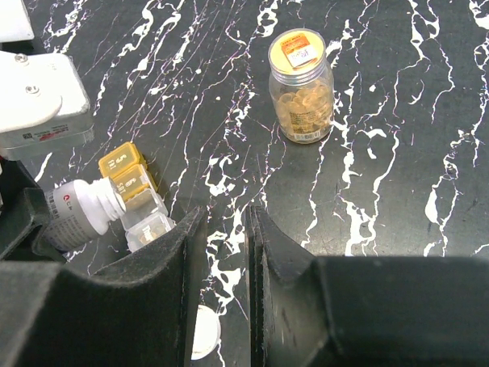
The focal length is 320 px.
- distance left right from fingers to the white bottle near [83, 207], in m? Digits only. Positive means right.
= -0.112
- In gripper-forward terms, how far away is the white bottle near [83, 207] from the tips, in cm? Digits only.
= 5.4
